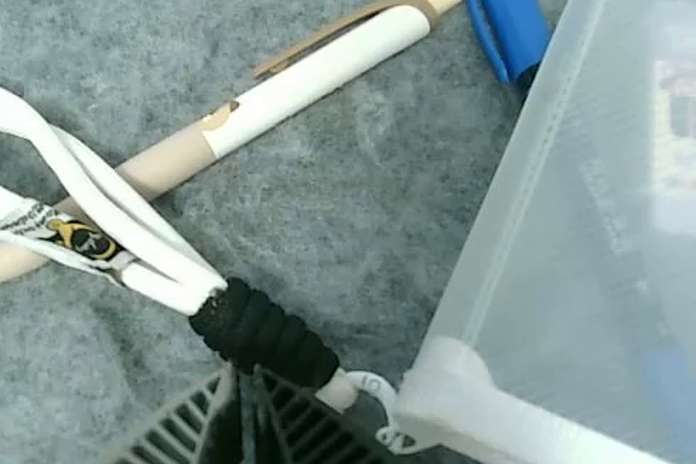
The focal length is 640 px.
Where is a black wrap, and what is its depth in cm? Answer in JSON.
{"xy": [268, 335], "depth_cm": 15.0}
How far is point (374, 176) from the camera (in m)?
0.189
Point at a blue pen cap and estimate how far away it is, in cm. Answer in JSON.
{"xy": [508, 19], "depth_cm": 18.7}
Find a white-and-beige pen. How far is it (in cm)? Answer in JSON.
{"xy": [238, 105], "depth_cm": 18.7}
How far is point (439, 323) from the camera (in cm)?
14.4
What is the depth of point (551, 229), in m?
0.146
